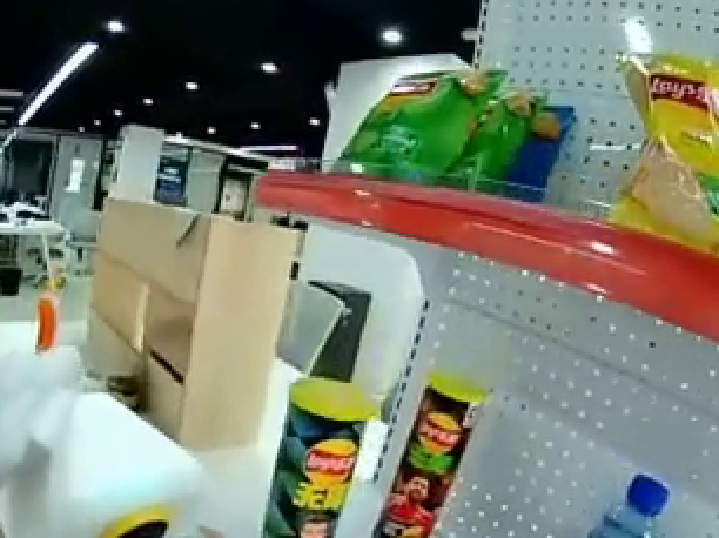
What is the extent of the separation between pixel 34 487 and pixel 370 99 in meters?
3.593

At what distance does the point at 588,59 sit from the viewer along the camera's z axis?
1.752 feet

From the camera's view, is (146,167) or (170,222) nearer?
(170,222)

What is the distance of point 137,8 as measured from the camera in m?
3.084

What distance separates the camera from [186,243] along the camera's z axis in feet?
3.079

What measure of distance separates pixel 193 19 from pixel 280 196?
3.596 meters

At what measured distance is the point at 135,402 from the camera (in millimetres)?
1021

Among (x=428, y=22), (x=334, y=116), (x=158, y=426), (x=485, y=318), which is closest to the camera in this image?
(x=485, y=318)

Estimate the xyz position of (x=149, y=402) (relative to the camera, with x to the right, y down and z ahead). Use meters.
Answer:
(-0.475, 0.295, 1.021)

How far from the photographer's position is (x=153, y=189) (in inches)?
251.49

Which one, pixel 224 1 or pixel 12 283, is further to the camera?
pixel 12 283

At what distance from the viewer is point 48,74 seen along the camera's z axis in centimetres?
446.7

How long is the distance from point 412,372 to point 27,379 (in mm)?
586

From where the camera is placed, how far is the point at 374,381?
3.157 meters

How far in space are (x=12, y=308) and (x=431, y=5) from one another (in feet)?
14.205

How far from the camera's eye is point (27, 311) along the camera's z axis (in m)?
3.885

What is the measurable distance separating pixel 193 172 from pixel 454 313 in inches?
250.88

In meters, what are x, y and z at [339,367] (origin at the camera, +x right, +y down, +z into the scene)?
(-0.123, 0.623, 3.099)

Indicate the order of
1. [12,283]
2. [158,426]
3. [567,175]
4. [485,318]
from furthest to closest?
[12,283]
[158,426]
[485,318]
[567,175]

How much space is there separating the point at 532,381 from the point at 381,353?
265.2cm

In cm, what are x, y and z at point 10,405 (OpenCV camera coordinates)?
(-10.7, 3.8, 12.1)

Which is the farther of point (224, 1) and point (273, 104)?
point (273, 104)

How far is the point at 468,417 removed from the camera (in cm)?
48.9
